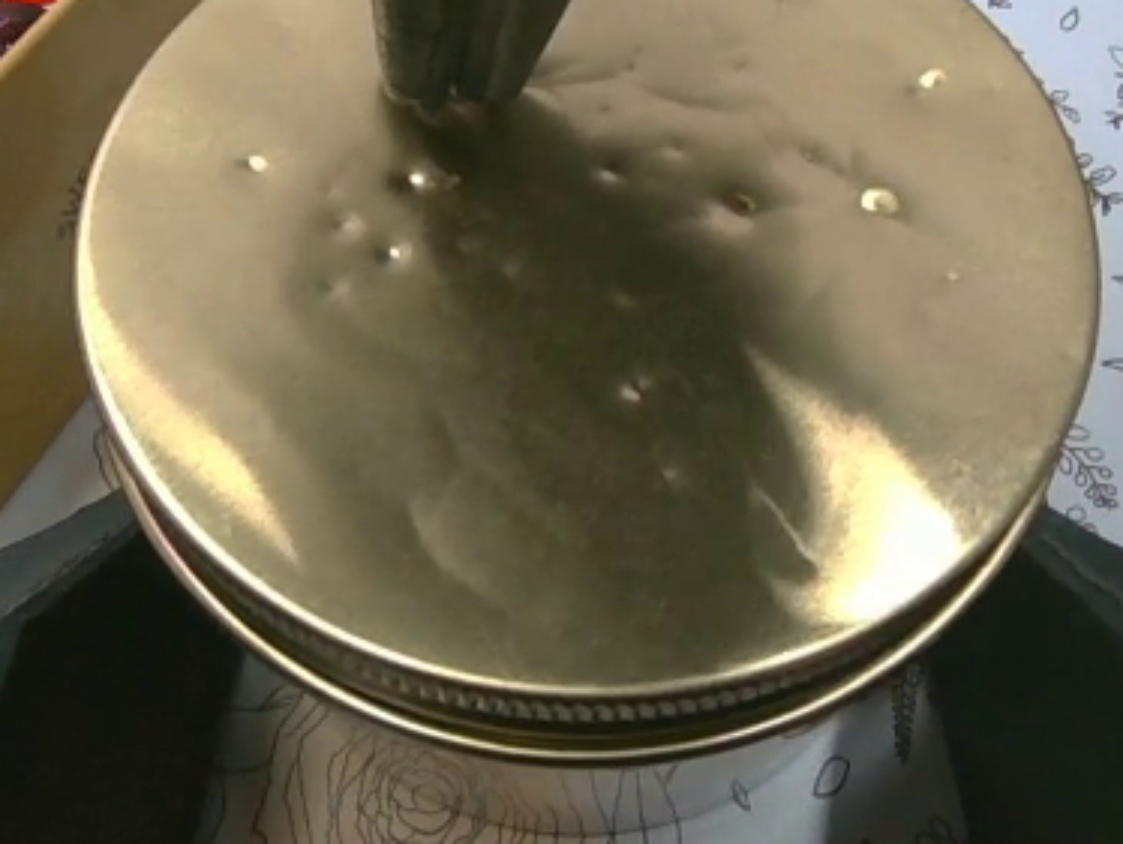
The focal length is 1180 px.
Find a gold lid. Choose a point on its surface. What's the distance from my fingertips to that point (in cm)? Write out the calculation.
Where the fingertips would meet: pixel (580, 469), depth ≈ 14.9 cm
Gold lid: pixel (632, 391), depth ≈ 8.5 cm
Forward = object depth − fingertip depth = 8.5 − 14.9 = -6.4 cm
Right of the fingertips ≈ 0.4 cm
Down from the fingertips ≈ -1.3 cm
Distance = √(forward² + right² + down²) = √((-6.4)² + 0.4² + (-1.3)²) = 6.5 cm
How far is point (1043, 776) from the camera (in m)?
0.10
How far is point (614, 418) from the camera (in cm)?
8.5
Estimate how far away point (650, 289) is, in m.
0.09
